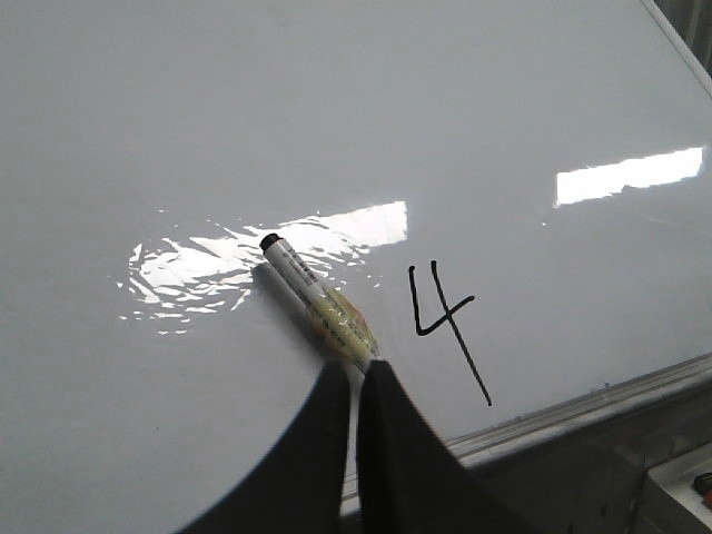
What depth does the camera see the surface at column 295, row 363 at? About 32.0 cm
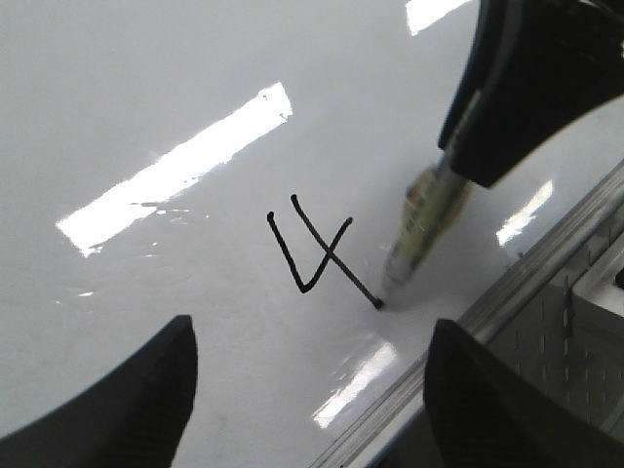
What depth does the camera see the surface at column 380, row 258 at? About 27.5 cm
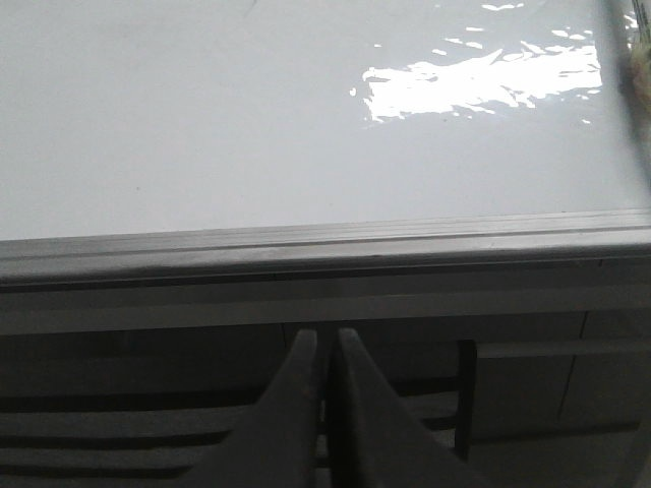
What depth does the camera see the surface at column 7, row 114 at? About 27.1 cm
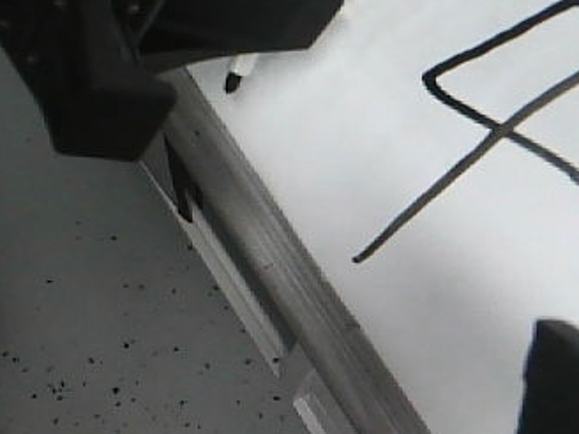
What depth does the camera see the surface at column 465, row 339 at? About 25.7 cm
